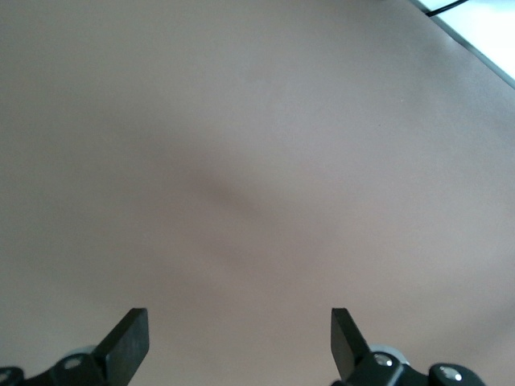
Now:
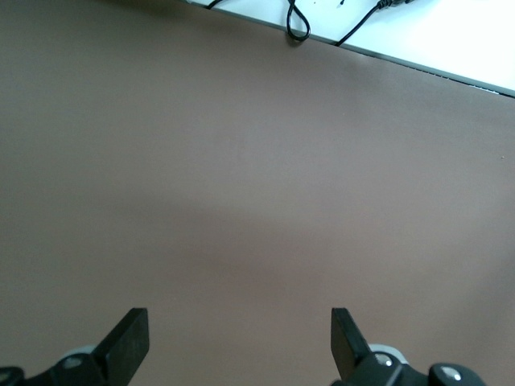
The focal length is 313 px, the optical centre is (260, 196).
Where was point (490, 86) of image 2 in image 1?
out of view
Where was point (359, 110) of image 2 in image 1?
[420, 102]
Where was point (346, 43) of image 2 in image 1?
[439, 16]
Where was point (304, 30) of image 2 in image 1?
out of view
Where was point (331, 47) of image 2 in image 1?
[421, 16]
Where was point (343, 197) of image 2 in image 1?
[363, 191]
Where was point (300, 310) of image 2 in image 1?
[273, 290]
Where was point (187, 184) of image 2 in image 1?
[199, 115]
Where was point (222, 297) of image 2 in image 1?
[196, 251]
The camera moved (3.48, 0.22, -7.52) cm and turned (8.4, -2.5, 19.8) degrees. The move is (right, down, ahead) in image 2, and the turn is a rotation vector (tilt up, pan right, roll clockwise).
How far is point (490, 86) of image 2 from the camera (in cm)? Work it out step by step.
Match in image 1: out of view, so can't triangulate
Depth ≈ 57.4 cm
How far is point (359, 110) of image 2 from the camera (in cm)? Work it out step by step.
Match in image 1: (420, 102)
Lens distortion: small
Corrected for the turn = (420, 102) rotated by (-8.4, 2.5, -19.8) degrees = (397, 99)
Disparity in x = 397 - 359 = 38 px
Pixels from centre = 397 - 260 = 137 px
Depth = (focal length × move right - pixels from centre × move ahead) / disparity = (313 × 3.48 - 137 × (-7.52)) / 38 = (1089.24 - (-1030.24)) / 38 = 2119.48 / 38 = 55.8 cm
